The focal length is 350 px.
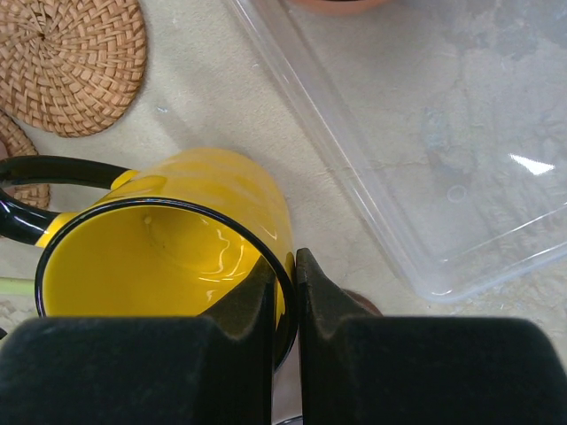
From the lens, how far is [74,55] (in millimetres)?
183

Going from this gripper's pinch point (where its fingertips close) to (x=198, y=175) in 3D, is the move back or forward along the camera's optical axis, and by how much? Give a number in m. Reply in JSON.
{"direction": "back", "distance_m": 0.026}

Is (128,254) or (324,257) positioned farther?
(324,257)

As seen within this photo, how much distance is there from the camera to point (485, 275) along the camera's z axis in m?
0.229

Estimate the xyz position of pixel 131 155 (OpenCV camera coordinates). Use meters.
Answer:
(-0.096, -0.038, 0.210)

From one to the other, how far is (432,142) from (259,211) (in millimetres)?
121

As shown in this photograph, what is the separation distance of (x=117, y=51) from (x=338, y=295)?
17.3 cm

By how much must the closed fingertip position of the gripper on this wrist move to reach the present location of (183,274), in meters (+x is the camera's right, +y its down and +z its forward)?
(-0.052, 0.013, 0.024)

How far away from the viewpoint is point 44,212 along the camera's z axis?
113 mm

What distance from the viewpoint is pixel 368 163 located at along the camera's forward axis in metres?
0.202

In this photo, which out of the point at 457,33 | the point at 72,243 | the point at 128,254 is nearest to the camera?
the point at 72,243

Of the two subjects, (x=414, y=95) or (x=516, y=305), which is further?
(x=516, y=305)

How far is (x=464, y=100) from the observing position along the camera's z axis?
0.603 ft

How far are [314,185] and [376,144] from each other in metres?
0.043

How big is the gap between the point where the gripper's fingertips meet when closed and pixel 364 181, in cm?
8.2

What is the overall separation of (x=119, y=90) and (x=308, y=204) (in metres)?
0.125

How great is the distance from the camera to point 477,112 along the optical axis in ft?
0.610

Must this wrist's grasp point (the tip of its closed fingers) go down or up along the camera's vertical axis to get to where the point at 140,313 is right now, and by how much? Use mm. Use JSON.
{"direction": "down", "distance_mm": 26}

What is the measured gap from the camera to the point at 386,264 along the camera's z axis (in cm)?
23.1

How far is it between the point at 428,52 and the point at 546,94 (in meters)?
0.066

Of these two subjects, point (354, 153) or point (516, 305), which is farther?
point (516, 305)

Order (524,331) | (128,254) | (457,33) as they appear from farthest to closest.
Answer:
(457,33) → (128,254) → (524,331)

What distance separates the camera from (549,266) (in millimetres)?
222

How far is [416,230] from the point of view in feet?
0.716

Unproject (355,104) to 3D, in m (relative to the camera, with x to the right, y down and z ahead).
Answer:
(0.036, -0.061, 0.189)

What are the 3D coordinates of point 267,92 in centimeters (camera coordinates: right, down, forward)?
(-1.2, -6.8, 18.9)
